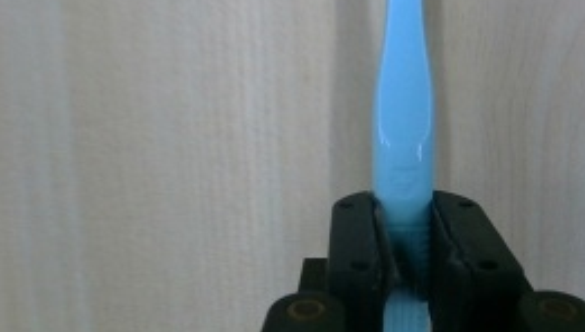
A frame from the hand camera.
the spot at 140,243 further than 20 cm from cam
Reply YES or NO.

NO

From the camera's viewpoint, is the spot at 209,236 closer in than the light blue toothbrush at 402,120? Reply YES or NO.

NO

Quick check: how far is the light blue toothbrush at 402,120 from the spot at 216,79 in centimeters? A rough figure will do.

The distance is about 5 cm.

